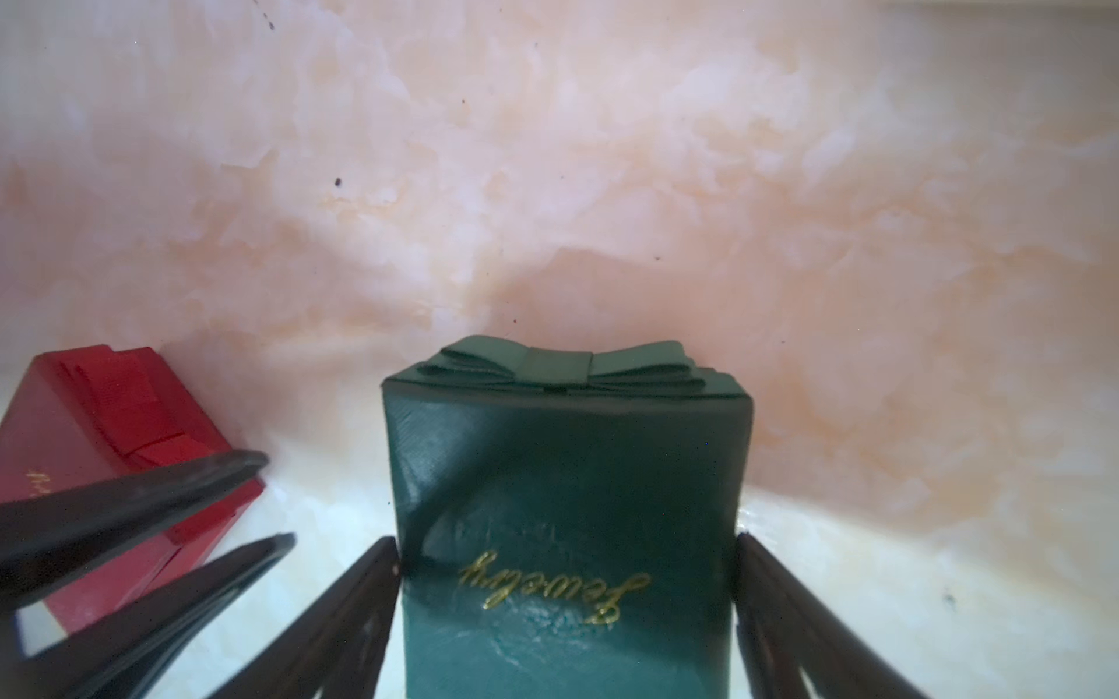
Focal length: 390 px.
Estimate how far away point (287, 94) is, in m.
0.138
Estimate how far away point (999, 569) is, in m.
0.109
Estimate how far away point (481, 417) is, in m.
0.081
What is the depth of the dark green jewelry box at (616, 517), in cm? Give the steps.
Actual size ≈ 7.3 cm
Edges: (396, 517), (736, 517)
Apparent size = 736 − 396 = 340 px
Distance = focal length × actual size / apparent size = 390 × 7.3 / 340 = 8.4 cm
